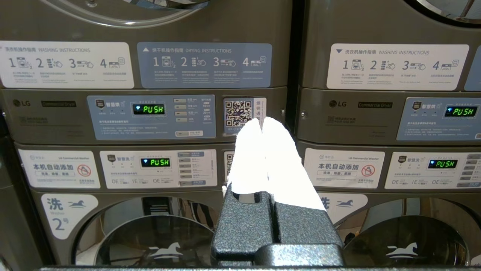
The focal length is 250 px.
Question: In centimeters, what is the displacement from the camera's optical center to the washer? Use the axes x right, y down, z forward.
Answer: [33.1, -18.9, 51.1]

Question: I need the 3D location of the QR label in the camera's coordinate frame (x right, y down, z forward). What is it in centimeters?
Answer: [-0.9, -6.4, 57.7]

